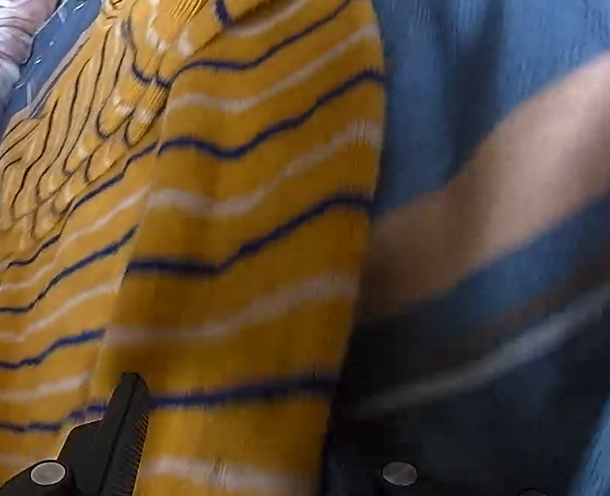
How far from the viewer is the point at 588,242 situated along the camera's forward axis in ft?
0.277

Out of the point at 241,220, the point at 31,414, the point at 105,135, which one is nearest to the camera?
the point at 241,220

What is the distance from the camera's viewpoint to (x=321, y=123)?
135 millimetres

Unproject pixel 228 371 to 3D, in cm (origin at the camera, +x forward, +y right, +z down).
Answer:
(11.5, -1.9, 3.2)

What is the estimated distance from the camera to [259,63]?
0.160 m

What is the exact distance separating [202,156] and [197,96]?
2.8cm

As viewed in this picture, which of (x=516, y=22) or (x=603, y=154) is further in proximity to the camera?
(x=516, y=22)

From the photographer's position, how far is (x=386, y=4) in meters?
0.145

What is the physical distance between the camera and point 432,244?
0.109m

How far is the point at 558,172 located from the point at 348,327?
2.39 inches

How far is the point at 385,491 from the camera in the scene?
0.074 m

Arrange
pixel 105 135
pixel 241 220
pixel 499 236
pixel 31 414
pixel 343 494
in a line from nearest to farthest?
pixel 343 494
pixel 499 236
pixel 241 220
pixel 31 414
pixel 105 135

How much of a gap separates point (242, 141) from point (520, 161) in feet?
0.289

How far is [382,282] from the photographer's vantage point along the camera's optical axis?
115 mm

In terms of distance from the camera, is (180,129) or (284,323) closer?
(284,323)

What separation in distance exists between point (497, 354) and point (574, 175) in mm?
42

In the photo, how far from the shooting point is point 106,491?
0.069 metres

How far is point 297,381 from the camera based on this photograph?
0.345 ft

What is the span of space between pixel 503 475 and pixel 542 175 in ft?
0.209

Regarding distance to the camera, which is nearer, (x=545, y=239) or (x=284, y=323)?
(x=545, y=239)

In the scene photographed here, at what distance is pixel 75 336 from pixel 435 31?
0.185 meters

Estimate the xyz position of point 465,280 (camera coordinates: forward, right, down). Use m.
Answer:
(0.100, 0.037, 0.007)

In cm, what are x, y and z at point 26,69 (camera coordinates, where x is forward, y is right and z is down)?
(69.8, -49.9, -34.1)
